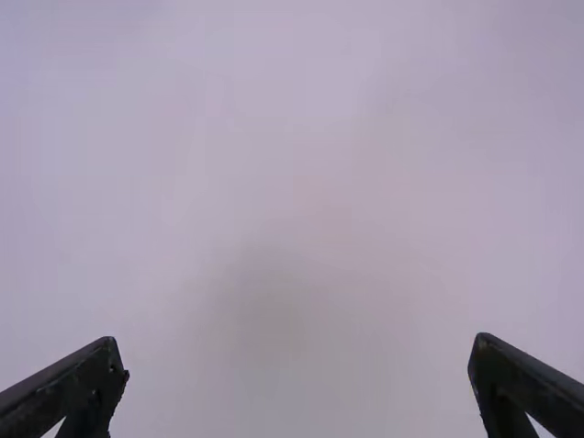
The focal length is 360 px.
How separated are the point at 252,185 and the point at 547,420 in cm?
21.3

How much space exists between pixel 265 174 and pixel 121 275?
120 mm

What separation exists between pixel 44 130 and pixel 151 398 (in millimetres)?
194

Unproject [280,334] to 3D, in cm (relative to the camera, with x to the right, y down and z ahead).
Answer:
(-0.8, 7.9, 24.6)

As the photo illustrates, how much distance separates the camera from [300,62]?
0.269 meters

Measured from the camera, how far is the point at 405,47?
0.917ft

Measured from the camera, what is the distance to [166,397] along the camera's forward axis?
0.235 metres

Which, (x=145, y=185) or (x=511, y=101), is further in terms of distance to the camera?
(x=511, y=101)

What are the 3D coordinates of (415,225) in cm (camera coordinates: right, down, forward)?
(9.1, 0.5, 26.5)

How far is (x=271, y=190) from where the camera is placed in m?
0.256

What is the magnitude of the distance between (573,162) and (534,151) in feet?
0.112

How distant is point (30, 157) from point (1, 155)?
0.72 inches

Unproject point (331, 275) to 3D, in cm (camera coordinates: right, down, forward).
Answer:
(2.8, 4.0, 25.4)

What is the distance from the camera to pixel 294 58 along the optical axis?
269mm

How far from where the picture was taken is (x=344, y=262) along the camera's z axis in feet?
0.841

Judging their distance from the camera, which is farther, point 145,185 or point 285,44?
point 285,44

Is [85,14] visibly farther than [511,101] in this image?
No

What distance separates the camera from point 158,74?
257 mm

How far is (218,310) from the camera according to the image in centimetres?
24.4

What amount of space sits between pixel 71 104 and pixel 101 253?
10.6 centimetres

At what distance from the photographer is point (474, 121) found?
27.9cm
